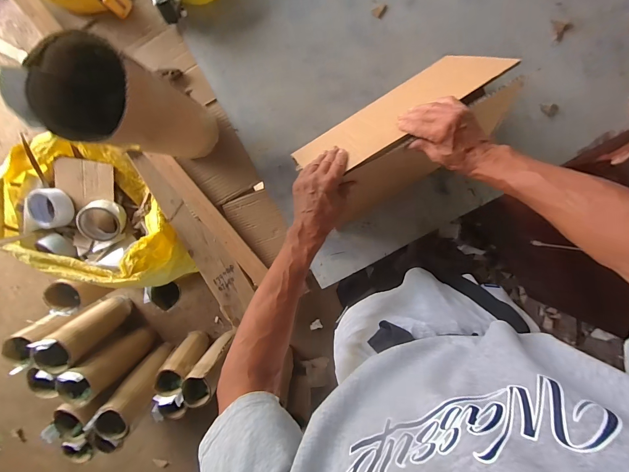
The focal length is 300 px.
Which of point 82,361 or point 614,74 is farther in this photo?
point 82,361

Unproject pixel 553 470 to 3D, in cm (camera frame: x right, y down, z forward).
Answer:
(14.2, 13.9, 18.1)

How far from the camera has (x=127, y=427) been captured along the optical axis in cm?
109.9

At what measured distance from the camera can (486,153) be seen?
0.452m

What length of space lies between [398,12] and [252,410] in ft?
2.517

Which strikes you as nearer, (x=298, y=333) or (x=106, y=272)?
(x=106, y=272)

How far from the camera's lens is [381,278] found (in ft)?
4.785

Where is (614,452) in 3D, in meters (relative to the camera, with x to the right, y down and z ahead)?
(0.176, 0.127, 0.180)

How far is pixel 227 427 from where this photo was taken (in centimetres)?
33.4

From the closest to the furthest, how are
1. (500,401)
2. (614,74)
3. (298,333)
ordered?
1. (500,401)
2. (614,74)
3. (298,333)

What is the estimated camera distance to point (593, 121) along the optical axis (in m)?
0.682

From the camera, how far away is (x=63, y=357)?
109.2cm

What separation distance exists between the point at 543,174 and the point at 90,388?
147.7 cm

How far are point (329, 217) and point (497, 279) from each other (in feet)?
4.303

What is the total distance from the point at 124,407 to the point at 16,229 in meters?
0.763

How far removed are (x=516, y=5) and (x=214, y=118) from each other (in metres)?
0.655

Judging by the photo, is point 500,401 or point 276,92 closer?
point 500,401

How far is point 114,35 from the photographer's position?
0.617m

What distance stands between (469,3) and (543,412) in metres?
0.744

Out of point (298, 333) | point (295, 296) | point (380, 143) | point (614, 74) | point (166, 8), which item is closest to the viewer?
point (295, 296)

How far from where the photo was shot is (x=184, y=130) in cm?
49.2

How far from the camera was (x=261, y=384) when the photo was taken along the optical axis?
1.251ft

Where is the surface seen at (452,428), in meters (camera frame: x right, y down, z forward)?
(0.105, 0.146, 0.230)
